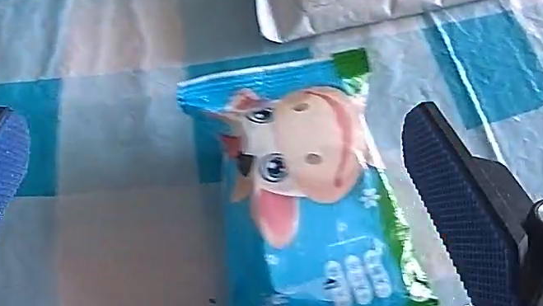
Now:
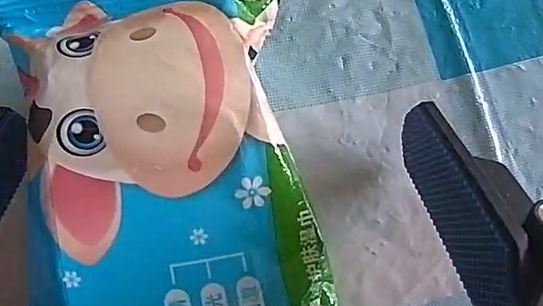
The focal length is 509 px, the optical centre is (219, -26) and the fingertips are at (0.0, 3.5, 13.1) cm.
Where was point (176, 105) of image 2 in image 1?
[327, 148]
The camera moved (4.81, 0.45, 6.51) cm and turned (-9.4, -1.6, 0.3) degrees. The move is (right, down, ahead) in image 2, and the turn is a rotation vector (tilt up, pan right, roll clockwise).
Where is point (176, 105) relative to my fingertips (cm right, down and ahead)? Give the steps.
Match in image 1: (327, 148)
Lens distortion: large, but it has little effect on this depth
Corrected for the turn = (327, 148) rotated by (9.4, 1.6, -0.3) degrees = (338, 59)
Parallax in x = 338 - 176 = 162 px
Pixels from centre = 338 - 219 = 119 px
Depth = (focal length × move right - pixels from centre × move ahead) / parallax = (509 × 4.81 - 119 × 6.51) / 162 = (2448.29 - 774.69) / 162 = 1673.6 / 162 = 10.3 cm
Right of the camera = (x - centre x) × depth / focal length = (176 - 219) × 10.3 / 509 = -0.9 cm
Down from the camera = (y - centre y) × depth / focal length = (105 - (-26)) × 10.3 / 509 = 2.7 cm
From the fingertips = (right, down, depth) - fingertips = (-0.9, 2.7, 10.3) - (0.0, 3.5, 13.1) = (-0.9, -0.8, -2.8) cm
Between the fingers? maybe
